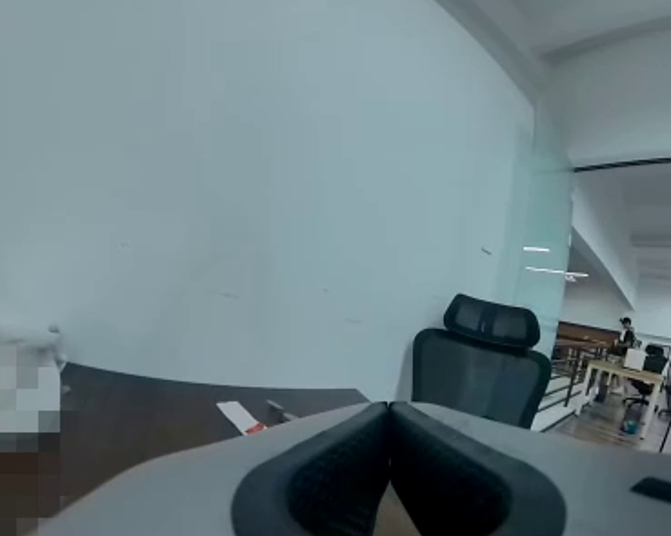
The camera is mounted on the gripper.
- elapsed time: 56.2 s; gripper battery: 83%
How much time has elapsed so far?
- The elapsed time is 56.2 s.
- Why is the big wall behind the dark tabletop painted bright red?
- The wall isn't bright red; it is a pale, whitish colour.
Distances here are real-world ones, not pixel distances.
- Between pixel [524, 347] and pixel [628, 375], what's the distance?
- approx. 329.4 centimeters
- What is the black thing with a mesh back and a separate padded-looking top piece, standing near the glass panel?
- An office chair
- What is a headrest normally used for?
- It supports a seated person's head and neck.
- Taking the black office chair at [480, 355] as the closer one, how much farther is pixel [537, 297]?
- approx. 46.3 centimeters
